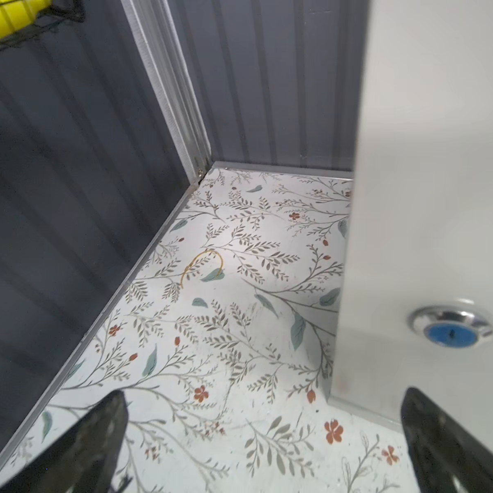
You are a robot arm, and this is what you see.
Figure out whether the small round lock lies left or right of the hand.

right

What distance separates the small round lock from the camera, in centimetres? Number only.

10.6

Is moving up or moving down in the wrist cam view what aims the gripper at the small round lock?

up

